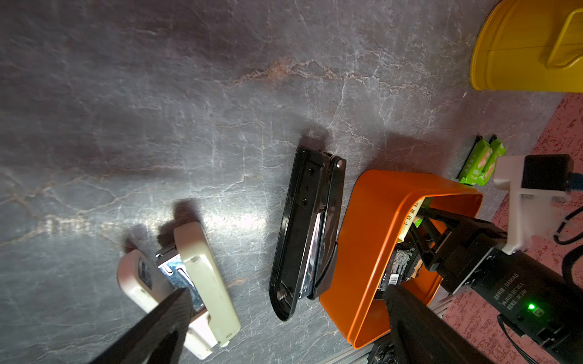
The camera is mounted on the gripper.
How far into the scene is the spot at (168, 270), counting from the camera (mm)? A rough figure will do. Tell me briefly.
The distance from the camera to the spot at (168, 270) is 128 mm.
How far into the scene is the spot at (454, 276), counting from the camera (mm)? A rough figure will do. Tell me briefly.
The distance from the camera to the spot at (454, 276) is 201 mm.
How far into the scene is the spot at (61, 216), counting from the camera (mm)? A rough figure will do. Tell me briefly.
The distance from the camera to the spot at (61, 216) is 110 mm.
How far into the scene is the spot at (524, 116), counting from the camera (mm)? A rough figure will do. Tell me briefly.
The distance from the camera to the spot at (524, 116) is 403 mm.
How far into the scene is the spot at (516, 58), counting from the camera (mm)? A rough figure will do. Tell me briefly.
The distance from the camera to the spot at (516, 58) is 214 mm.
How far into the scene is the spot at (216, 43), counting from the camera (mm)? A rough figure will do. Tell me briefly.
The distance from the camera to the spot at (216, 43) is 117 mm.
